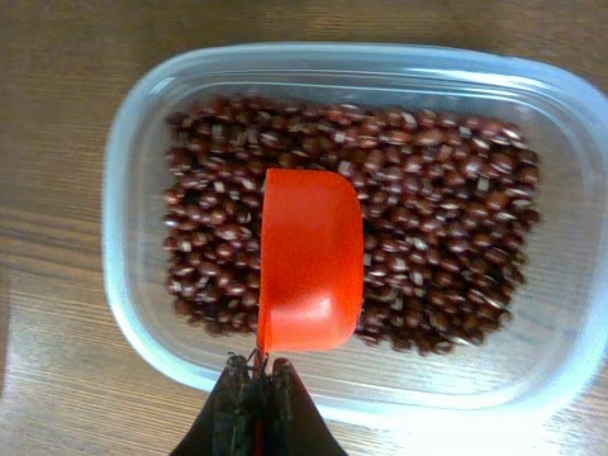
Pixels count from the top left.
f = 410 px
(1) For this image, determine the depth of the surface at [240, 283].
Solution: 0.160 m
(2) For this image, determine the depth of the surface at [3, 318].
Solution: 0.234 m
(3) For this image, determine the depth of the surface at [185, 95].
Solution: 0.134 m
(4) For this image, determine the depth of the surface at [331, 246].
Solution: 0.100 m
